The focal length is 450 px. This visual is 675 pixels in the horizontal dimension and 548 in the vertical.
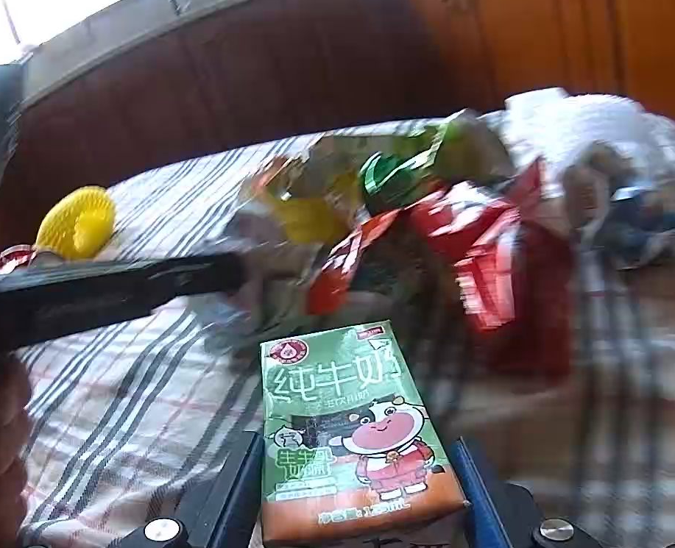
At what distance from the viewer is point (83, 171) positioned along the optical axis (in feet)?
4.474

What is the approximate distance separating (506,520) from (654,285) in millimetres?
165

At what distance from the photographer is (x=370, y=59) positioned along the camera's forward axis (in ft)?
4.892

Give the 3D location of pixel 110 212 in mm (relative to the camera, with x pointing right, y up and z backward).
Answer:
(-259, 75, -471)

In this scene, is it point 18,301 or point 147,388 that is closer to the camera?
point 18,301

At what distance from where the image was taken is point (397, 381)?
0.430 ft

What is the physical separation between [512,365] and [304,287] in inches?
4.18

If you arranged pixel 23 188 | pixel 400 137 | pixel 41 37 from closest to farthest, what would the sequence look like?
pixel 400 137
pixel 23 188
pixel 41 37

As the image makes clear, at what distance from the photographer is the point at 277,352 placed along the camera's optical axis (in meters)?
0.153

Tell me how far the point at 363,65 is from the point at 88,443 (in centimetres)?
155.2

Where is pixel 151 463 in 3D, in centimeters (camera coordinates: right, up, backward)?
(-8.6, -8.4, -18.2)

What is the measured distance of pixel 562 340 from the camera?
15.0 cm

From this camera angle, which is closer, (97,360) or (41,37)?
(97,360)

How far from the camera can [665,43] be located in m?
0.556

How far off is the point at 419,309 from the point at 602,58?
2.734 ft

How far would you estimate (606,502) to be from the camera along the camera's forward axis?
4.35 inches

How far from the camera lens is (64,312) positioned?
0.116 metres

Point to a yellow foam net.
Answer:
(77,219)
